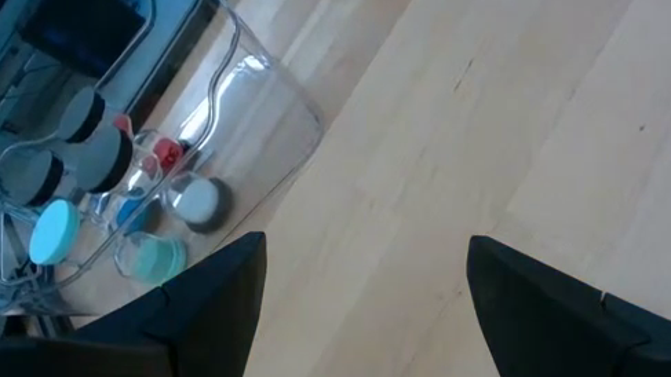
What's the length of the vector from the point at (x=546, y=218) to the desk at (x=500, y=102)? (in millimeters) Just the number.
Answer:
75
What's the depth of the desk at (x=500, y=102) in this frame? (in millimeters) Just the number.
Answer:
261
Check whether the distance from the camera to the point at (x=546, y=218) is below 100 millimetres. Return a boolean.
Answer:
false
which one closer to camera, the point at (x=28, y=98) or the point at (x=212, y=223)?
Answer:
point at (x=212, y=223)
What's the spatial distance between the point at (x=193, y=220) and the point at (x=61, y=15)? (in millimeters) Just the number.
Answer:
2629
